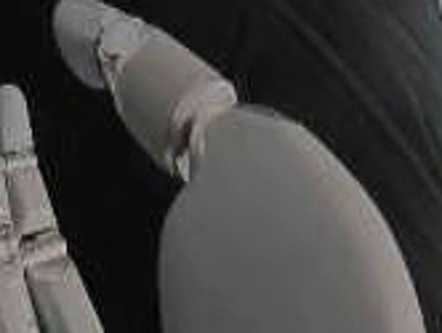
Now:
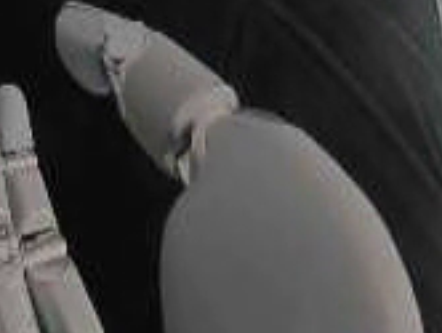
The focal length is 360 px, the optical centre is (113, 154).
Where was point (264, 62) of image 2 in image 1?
[267, 59]
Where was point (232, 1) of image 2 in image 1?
out of view
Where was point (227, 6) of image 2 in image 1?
[230, 3]
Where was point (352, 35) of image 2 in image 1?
[355, 35]
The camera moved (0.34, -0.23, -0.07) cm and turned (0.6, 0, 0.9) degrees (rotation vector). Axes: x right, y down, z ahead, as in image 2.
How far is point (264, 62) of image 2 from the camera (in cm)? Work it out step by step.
Same point in image 1: (267, 59)
Lens distortion: too large to triangulate
Depth by eye ≈ 98.8 cm
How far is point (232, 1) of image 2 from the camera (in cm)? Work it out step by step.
Same point in image 1: out of view, so can't triangulate
Depth by eye ≈ 103.8 cm
